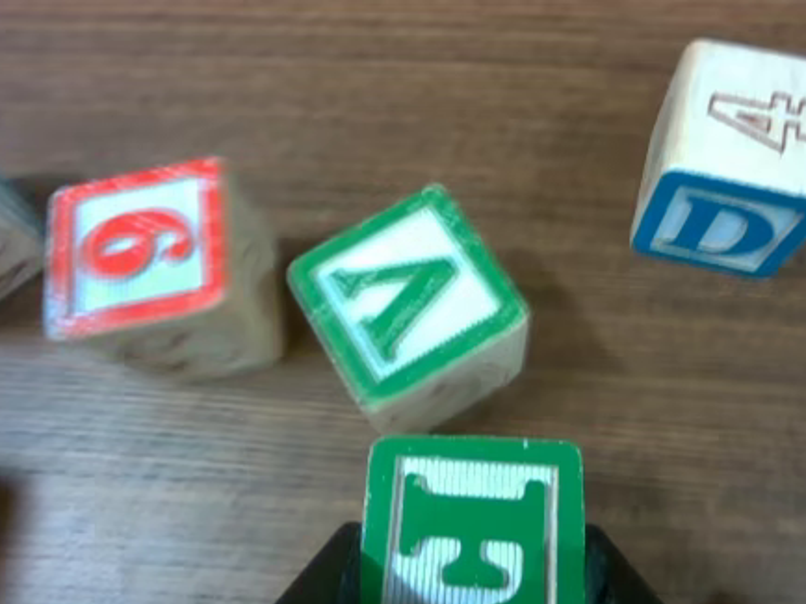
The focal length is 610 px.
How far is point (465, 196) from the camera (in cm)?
13.9
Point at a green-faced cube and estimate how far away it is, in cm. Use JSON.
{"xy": [474, 498], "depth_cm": 8.3}
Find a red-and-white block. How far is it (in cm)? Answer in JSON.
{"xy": [160, 290], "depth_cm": 10.1}
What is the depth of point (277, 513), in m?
0.116
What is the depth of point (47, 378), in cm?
12.7
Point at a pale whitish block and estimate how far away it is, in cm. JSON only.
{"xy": [738, 194], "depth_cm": 10.6}
